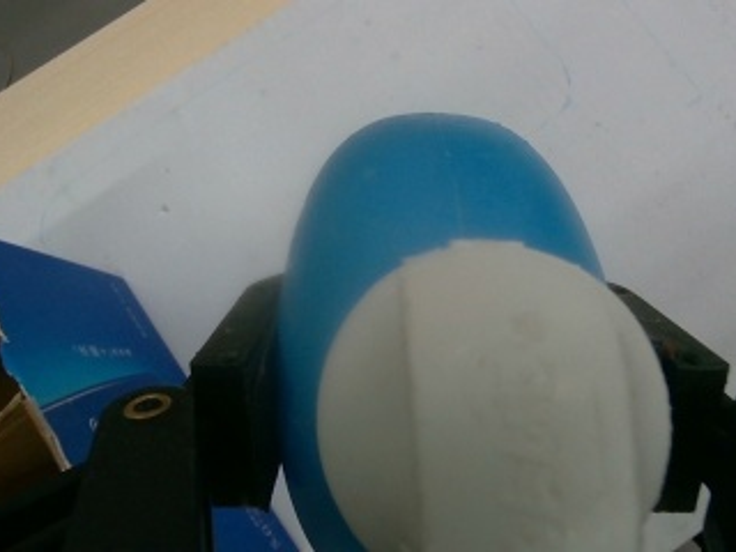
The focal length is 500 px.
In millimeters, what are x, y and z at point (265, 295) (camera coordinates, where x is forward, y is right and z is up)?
(94, -19, -4)

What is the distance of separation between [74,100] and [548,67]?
39.2cm

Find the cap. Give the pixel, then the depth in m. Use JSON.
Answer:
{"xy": [495, 389], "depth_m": 0.052}

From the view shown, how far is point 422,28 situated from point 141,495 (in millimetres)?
418

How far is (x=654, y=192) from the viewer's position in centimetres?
36.8

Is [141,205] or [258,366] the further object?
[141,205]

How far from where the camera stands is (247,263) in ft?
1.259

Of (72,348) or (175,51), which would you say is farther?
(175,51)

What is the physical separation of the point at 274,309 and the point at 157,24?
17.15 inches

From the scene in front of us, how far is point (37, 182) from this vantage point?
0.405 meters

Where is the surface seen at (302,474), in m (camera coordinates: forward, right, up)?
(0.076, -0.010, -0.030)

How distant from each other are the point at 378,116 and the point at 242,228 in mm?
137

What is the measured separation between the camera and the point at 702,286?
1.169ft

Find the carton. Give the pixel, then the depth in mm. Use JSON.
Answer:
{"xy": [70, 346], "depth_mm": 265}

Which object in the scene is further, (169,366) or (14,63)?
(14,63)

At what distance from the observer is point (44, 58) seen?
46.77 inches

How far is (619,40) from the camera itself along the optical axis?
38.9 centimetres

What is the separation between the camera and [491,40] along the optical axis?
396mm

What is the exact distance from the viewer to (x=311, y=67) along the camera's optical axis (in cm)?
40.2
